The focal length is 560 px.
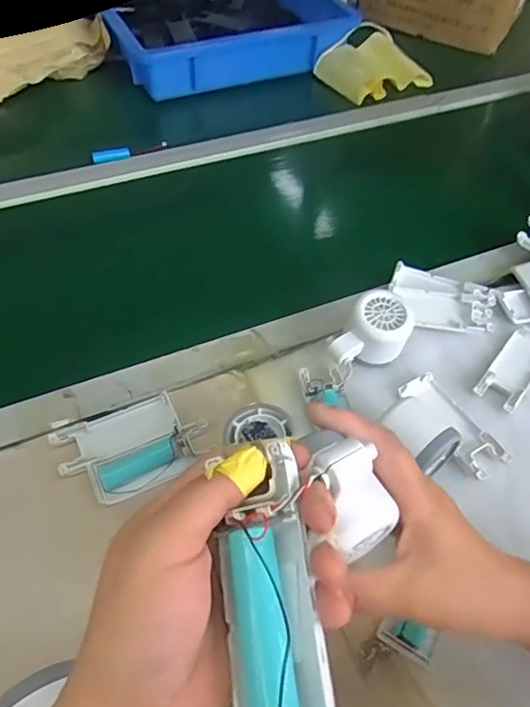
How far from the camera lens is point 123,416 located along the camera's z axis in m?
0.493

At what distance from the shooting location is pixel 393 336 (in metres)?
0.497

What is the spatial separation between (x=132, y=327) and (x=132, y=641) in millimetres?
622

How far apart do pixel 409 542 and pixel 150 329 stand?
1.881 ft

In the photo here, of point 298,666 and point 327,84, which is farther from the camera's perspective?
point 327,84

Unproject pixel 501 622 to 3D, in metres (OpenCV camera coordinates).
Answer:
(0.118, 0.134, 0.278)

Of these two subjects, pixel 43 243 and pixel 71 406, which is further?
pixel 43 243

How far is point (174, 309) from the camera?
0.778 m

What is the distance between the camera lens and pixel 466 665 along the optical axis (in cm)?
37.4

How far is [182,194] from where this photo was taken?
74.4cm

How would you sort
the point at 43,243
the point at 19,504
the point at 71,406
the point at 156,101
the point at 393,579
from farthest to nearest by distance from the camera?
1. the point at 156,101
2. the point at 43,243
3. the point at 71,406
4. the point at 19,504
5. the point at 393,579

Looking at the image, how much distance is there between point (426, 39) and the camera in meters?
1.019

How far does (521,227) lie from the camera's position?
61.3cm

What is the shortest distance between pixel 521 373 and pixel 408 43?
2.576 feet

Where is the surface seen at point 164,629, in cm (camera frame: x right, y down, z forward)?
(-3.5, 9.7, 19.7)

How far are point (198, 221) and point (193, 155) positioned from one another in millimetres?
89

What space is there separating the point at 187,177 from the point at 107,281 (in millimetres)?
179

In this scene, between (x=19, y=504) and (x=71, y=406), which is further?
(x=71, y=406)

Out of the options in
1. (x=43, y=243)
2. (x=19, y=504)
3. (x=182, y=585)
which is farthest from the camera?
(x=43, y=243)

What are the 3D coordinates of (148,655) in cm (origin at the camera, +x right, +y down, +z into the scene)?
(-4.0, 10.4, 19.3)

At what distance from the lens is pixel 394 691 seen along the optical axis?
37.5 cm

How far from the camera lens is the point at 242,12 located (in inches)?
40.63

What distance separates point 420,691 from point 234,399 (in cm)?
27.1
